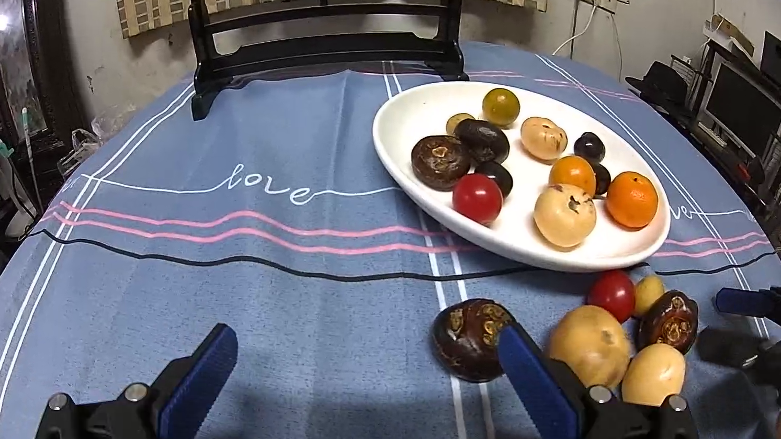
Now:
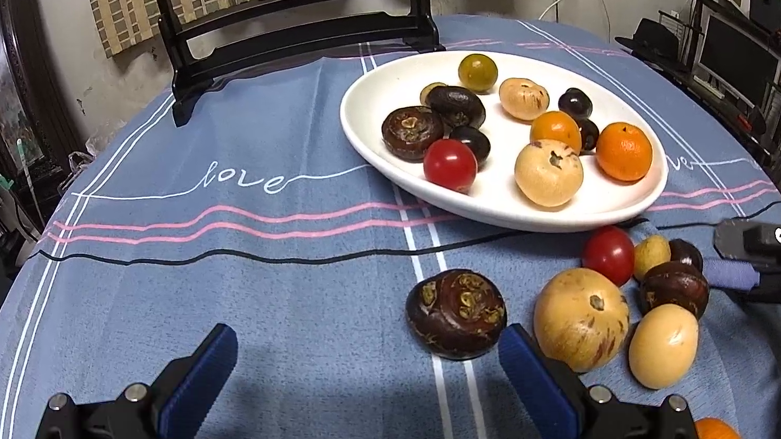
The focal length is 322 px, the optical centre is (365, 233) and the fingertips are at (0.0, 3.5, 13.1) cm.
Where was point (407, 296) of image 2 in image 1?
[433, 320]
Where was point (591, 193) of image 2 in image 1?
[600, 236]
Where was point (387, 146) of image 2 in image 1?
[415, 172]
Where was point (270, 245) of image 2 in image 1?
[298, 257]
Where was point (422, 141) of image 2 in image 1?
[451, 171]
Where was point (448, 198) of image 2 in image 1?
[473, 230]
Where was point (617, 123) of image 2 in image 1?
[628, 172]
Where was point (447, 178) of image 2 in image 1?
[475, 211]
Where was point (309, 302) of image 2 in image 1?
[338, 318]
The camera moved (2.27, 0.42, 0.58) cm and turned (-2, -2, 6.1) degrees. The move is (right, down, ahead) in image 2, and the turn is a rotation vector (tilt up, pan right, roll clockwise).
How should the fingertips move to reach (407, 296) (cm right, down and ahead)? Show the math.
In image 1: (433, 320)
Lens distortion: small
With the camera's turn undone = (433, 320) rotated by (2, 2, -6.1) degrees = (452, 300)
Shift in x = 452 - 407 = 45 px
Pixels from centre = 452 - 365 = 87 px
Depth = (focal length × move right - pixels from centre × move ahead) / shift = (322 × 2.27 - 87 × 0.58) / 45 = (730.94 - 50.46) / 45 = 680.48 / 45 = 15.1 cm
Right of the camera = (x - centre x) × depth / focal length = (407 - 365) × 15.1 / 322 = 2.0 cm
Down from the camera = (y - centre y) × depth / focal length = (296 - 233) × 15.1 / 322 = 3.0 cm
From the fingertips = (right, down, depth) - fingertips = (2.0, 3.0, 15.1) - (0.0, 3.5, 13.1) = (2.0, -0.5, 2.0) cm
If I closed now, would that point be between the fingertips? no
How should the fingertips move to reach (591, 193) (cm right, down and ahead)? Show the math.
In image 1: (600, 236)
Lens distortion: too large to triangulate
Depth by eye ≈ 17.2 cm
Right of the camera ≈ 14.8 cm
Down from the camera ≈ -2.6 cm
From the fingertips = (right, down, depth) - fingertips = (14.8, -2.6, 17.2) - (0.0, 3.5, 13.1) = (14.8, -6.1, 4.1) cm
If I closed now, would that point be between the fingertips? no
